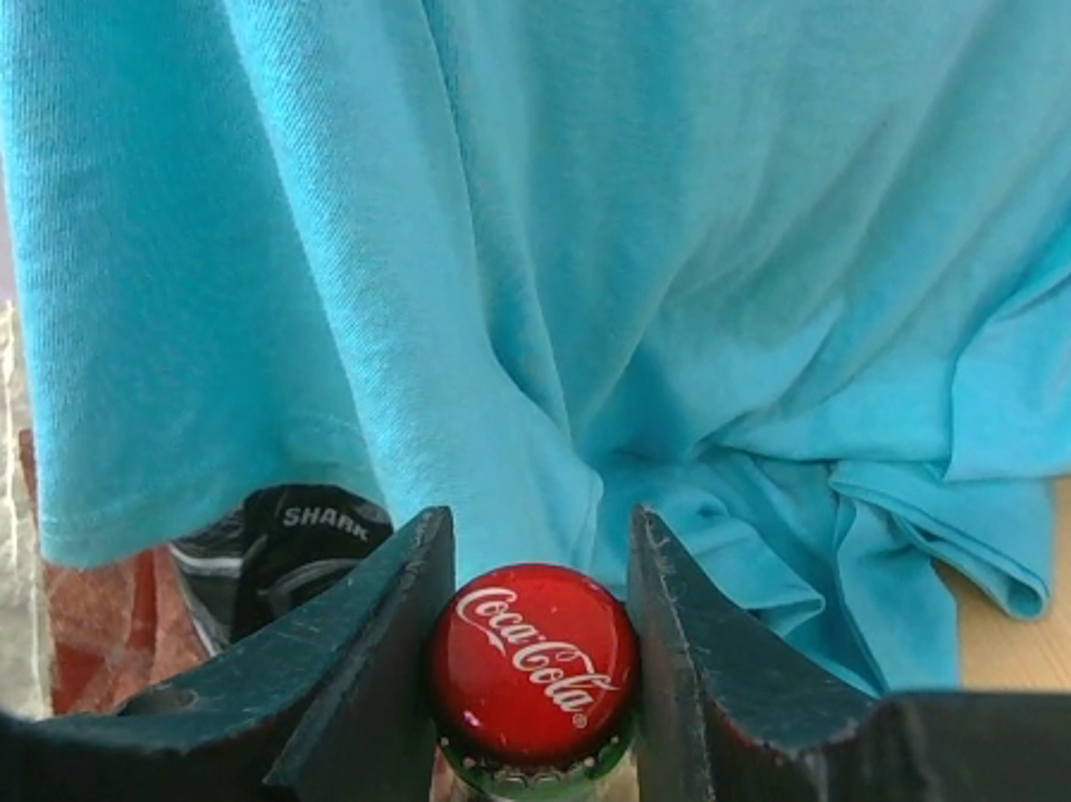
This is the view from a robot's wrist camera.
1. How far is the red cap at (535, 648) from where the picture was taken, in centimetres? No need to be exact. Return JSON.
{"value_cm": 12}
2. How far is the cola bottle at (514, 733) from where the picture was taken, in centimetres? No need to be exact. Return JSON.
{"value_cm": 11}
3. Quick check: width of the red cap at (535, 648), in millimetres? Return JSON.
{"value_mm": 26}
